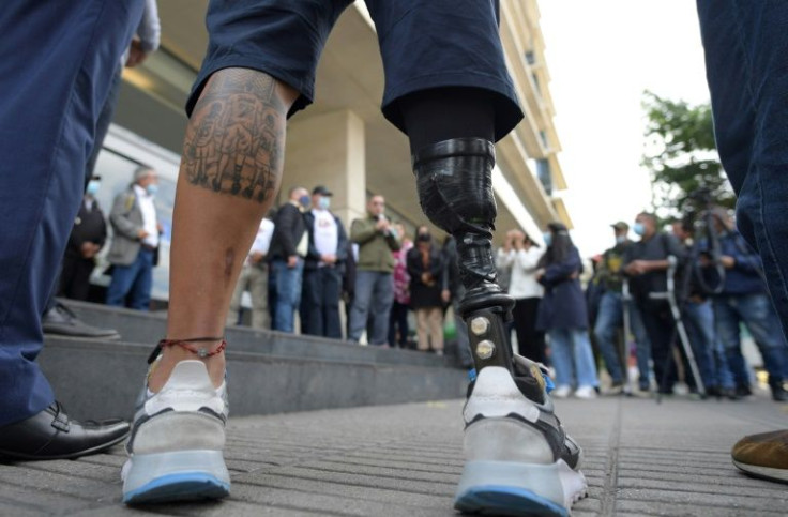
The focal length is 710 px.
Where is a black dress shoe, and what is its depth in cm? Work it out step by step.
Position in the image: (72, 325)
Opposite edges: (43, 317), (118, 337)
Span in the image = sqrt((118 - 43)^2 + (337 - 317)^2) = 78 px
Real span: about 27.1 cm
Depth = focal length * real span / span in the image = 710 * 27.1 / 78 = 246.7 cm
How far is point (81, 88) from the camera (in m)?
1.93
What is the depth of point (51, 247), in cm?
186.5
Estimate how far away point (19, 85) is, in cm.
187.8
